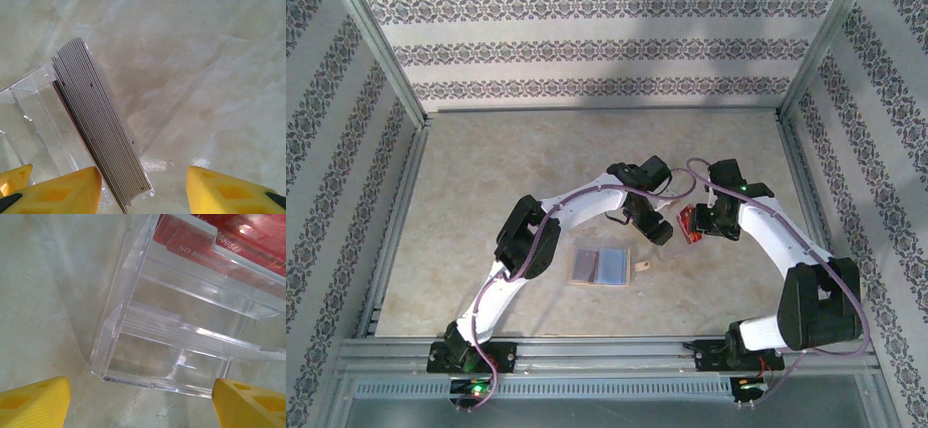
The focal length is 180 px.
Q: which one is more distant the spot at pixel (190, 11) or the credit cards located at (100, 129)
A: spot at pixel (190, 11)
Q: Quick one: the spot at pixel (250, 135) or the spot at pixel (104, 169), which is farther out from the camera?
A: spot at pixel (250, 135)
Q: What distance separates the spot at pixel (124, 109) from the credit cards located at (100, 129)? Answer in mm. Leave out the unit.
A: 80
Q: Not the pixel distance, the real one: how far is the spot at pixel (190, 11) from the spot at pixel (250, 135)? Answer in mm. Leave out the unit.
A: 122
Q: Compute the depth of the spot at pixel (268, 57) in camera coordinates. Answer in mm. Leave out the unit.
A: 146
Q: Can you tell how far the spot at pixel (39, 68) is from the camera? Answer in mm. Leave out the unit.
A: 168
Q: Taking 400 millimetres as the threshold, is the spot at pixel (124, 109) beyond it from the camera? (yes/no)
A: No.
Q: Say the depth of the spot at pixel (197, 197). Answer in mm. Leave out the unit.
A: 77
